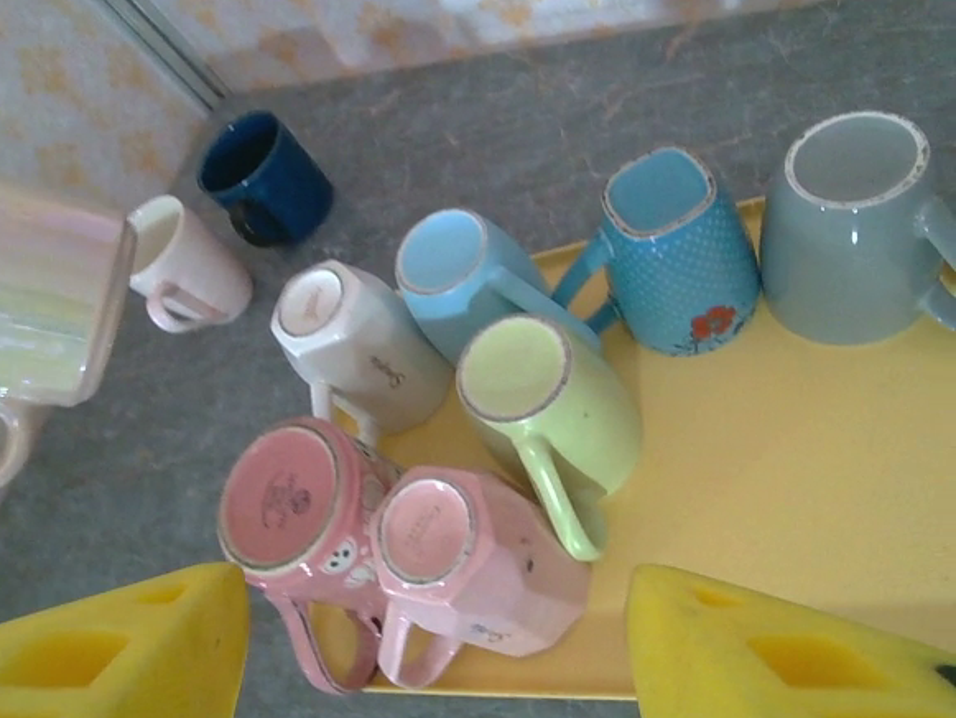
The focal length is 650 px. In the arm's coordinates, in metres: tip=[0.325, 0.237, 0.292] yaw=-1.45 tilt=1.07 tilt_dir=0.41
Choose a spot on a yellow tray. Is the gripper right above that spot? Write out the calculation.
Yellow tray: pixel (793, 480)
Where the gripper would land: (706, 693)
Error right in the image ≈ 0.061 m
Error up in the image ≈ 0.093 m
Image right, in the arm's axes = (cos(yaw), sin(yaw)) = (cos(-1.45), sin(-1.45)) = (0.121, -0.993)
Image up, in the arm's axes = (-sin(yaw), cos(yaw)) = (0.993, 0.121)
Move = error right × image right + error up × image up = 0.061 × (0.121, -0.993) + 0.093 × (0.993, 0.121) = (0.100, -0.049) m
New position = tip + move = (0.325, 0.237) + (0.100, -0.049) = (0.425, 0.188) m
Length of the move = √(0.100² + (-0.049)²) = 0.111 m
Lined up (within 0.02 m)? 0.111 ≥ 0.02, so no
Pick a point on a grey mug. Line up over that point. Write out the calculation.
Grey mug: pixel (859, 229)
Where the gripper would land: (706, 693)
Error right in the image ≈ 0.109 m
Error up in the image ≈ 0.166 m
Image right, in the arm's axes = (cos(yaw), sin(yaw)) = (cos(-1.45), sin(-1.45)) = (0.121, -0.993)
Image up, in the arm's axes = (-sin(yaw), cos(yaw)) = (0.993, 0.121)
Move = error right × image right + error up × image up = 0.109 × (0.121, -0.993) + 0.166 × (0.993, 0.121) = (0.178, -0.088) m
New position = tip + move = (0.325, 0.237) + (0.178, -0.088) = (0.503, 0.149) m
Length of the move = √(0.178² + (-0.088)²) = 0.199 m
Already lined up (within 0.02 m)? 0.199 ≥ 0.02, so no
